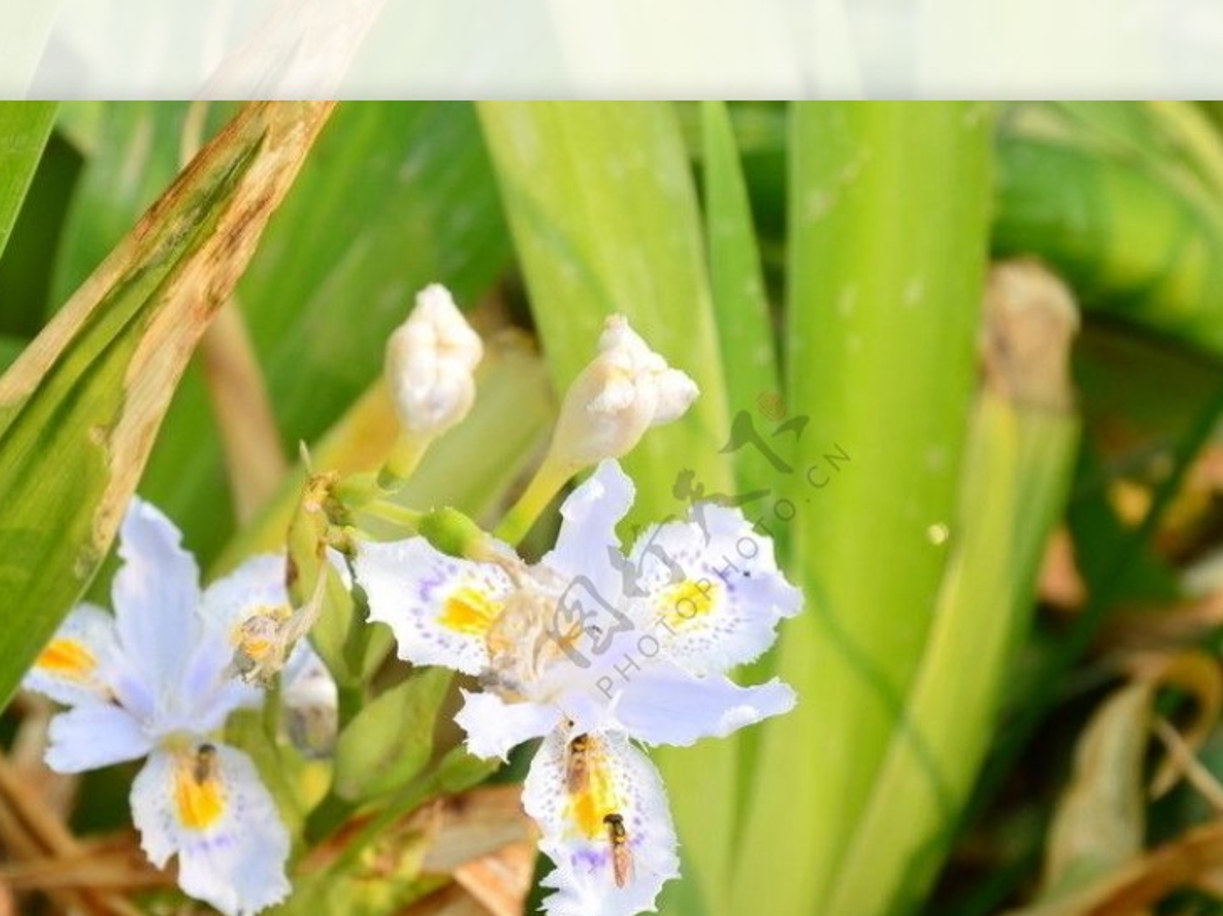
teleop here, will the white iris flower @ 593,670 fit between the pads at 90 mm open?
Yes.
Ignore everything else; how wide is the flower bud @ 619,399? [millimetres]
Something like 10 mm.
